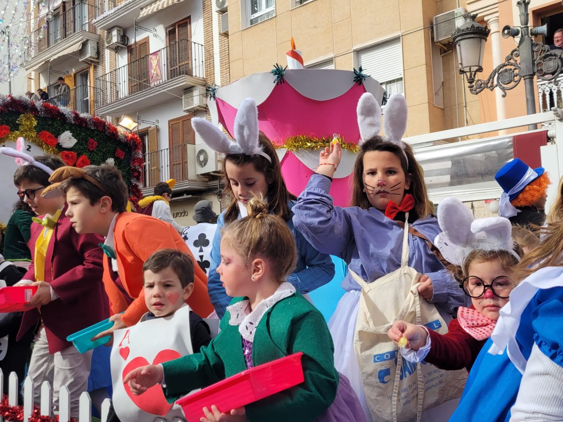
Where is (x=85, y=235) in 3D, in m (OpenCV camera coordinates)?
(-1.10, 0.14, 3.33)

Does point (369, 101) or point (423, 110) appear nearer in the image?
point (369, 101)

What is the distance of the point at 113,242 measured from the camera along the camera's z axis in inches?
117

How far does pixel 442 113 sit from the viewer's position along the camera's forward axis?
1120 centimetres

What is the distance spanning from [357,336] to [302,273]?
62cm

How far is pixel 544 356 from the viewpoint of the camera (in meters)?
1.07

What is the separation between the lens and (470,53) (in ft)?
21.9

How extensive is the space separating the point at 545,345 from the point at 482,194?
4.77 metres

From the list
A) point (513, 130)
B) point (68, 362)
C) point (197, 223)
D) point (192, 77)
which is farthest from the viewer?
point (192, 77)

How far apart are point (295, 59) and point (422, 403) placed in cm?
228

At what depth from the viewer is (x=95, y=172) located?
3078mm

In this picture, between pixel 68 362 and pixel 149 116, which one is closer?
pixel 68 362

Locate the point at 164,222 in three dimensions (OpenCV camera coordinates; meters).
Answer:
(-0.59, 0.06, 2.96)

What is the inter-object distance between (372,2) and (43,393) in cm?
1077

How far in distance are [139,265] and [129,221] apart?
0.22 metres

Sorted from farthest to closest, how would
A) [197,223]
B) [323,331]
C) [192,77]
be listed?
[192,77], [197,223], [323,331]

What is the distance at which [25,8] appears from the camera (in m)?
10.1

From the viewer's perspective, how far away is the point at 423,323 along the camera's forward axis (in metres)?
2.03

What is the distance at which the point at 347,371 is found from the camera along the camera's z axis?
2168 mm

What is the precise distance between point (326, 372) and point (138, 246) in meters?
1.46

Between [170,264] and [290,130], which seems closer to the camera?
[170,264]

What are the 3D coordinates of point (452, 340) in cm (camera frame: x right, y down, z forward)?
(53, 40, 179)

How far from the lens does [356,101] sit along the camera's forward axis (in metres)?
3.52
